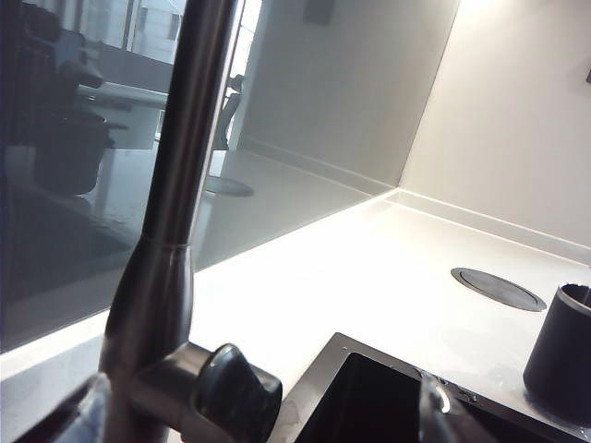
Q: Distance from the jaw tips to the dark round fitting along the approach axis?
A: Around 21.9 cm
Q: Report the distance the faucet lies ahead of the fingertips along the gripper's heading.
A: Around 6.7 cm
Q: Which direction and how far sideways to align the fingertips with the faucet?
A: 4.7 cm to the left
